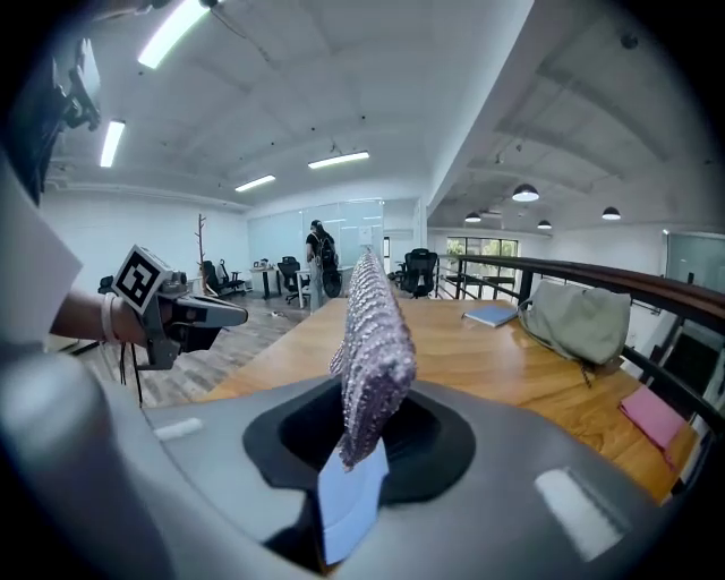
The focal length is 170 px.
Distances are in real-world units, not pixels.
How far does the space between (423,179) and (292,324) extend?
408.1 centimetres

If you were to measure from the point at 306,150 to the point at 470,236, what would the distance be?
547.8cm

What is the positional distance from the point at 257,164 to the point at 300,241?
7.801 ft

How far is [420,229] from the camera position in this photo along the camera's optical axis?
3744 mm

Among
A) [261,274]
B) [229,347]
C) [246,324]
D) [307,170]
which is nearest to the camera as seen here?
[229,347]

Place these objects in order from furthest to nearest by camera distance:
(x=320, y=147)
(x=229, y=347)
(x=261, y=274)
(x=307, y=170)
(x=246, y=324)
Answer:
(x=261, y=274) > (x=307, y=170) > (x=320, y=147) > (x=246, y=324) > (x=229, y=347)

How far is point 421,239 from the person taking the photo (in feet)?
12.431

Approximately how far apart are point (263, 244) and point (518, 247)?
842.2cm

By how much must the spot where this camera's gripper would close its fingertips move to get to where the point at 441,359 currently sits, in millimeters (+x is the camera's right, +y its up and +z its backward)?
(198, -115, -270)

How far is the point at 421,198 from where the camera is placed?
11.705 ft

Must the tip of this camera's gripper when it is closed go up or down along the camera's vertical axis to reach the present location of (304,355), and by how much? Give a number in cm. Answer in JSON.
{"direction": "down", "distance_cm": 11.6}

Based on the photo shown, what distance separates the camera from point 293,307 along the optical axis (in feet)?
11.099

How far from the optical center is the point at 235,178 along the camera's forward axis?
12.152 ft

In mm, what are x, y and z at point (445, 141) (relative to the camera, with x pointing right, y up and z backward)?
(1185, 2124, -1828)

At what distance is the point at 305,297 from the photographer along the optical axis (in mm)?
3818

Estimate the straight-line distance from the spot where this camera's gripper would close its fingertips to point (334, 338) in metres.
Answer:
0.425

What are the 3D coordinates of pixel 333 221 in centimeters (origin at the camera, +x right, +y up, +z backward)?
(-72.1, 173.5, -410.2)

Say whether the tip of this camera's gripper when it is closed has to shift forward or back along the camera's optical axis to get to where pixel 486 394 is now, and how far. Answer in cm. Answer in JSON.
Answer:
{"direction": "forward", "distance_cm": 14.1}

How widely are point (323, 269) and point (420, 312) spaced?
2097 millimetres

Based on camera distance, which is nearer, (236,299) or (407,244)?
(236,299)

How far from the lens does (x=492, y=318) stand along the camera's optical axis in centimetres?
55.1

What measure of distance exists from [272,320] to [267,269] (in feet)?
5.890

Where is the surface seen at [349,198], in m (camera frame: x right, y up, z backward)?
(-0.314, 2.244, -3.893)

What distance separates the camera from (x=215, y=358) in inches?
60.44

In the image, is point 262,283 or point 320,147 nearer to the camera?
point 320,147

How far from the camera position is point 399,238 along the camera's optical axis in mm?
4944

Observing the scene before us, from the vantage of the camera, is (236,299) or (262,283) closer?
(236,299)
